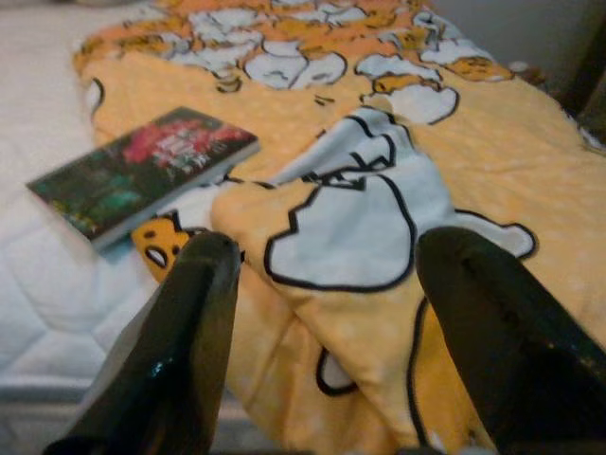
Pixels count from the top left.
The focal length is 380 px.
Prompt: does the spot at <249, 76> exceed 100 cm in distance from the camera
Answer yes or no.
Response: No

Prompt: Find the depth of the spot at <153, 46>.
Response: 76.2 cm

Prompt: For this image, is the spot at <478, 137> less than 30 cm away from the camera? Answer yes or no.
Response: No

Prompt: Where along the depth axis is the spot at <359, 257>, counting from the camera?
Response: 26.6 cm

